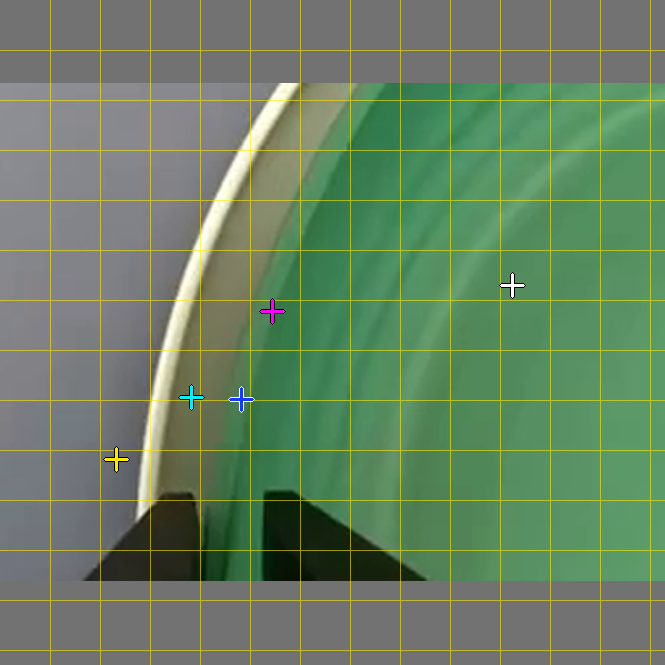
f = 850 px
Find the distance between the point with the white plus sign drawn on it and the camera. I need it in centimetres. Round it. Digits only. 15
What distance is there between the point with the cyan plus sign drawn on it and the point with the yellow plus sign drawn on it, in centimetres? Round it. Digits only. 3
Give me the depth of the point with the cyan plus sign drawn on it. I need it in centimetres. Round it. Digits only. 12
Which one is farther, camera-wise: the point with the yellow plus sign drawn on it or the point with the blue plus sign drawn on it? point with the yellow plus sign drawn on it
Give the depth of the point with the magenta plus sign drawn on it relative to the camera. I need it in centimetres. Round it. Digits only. 13
